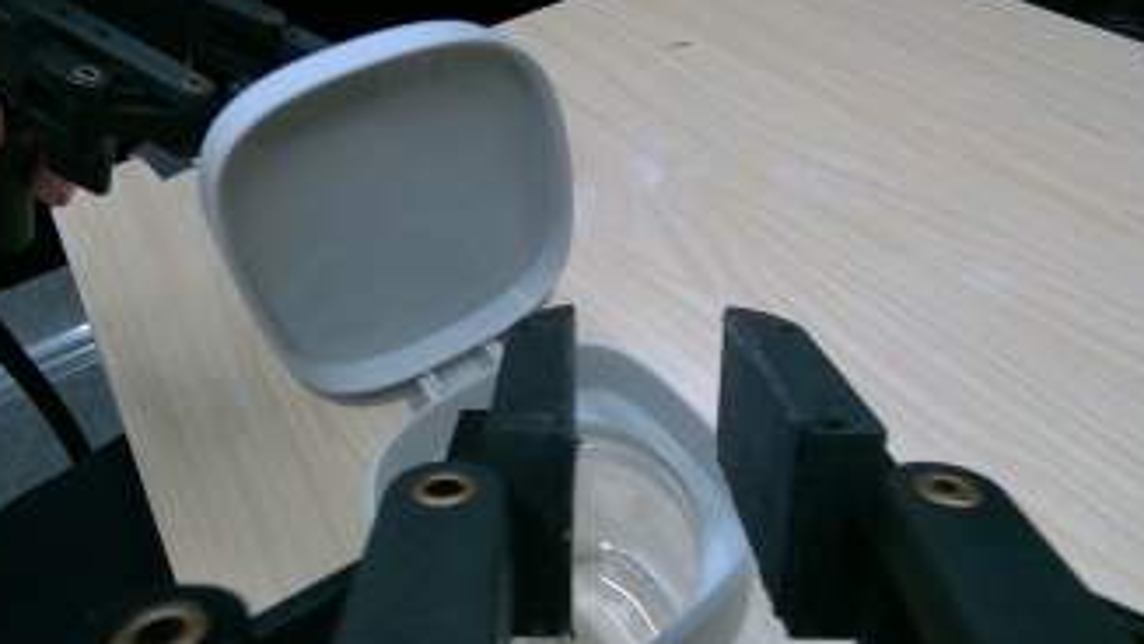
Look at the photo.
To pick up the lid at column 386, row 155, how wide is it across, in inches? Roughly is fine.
3 in
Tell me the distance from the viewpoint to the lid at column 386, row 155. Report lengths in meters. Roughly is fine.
0.15 m
